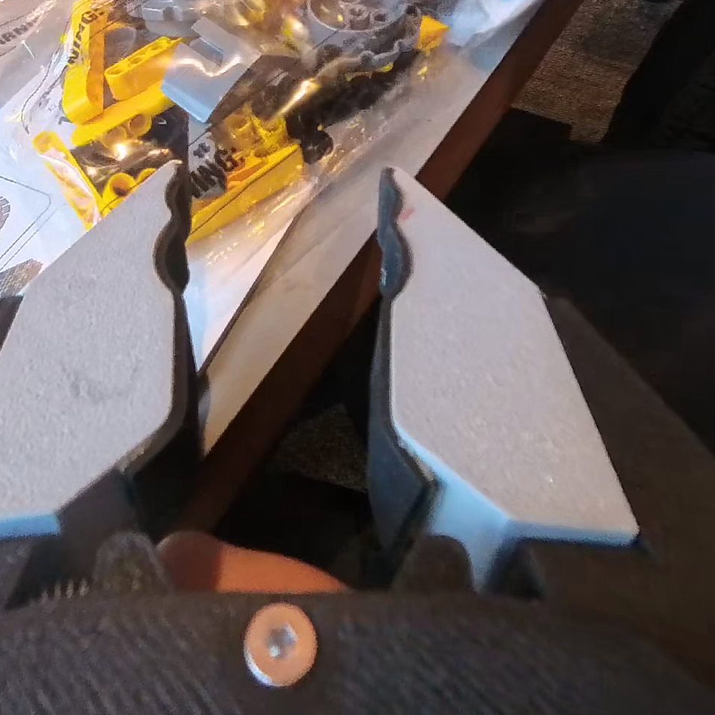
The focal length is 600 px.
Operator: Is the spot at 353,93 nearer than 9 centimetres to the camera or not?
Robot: no
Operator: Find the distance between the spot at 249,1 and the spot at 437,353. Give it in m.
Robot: about 0.129 metres
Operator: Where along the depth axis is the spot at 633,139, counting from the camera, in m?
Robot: about 0.765 metres
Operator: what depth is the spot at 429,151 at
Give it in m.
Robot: about 0.172 metres
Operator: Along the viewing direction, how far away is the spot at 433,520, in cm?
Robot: about 7.7 centimetres
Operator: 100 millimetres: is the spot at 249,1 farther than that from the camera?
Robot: yes
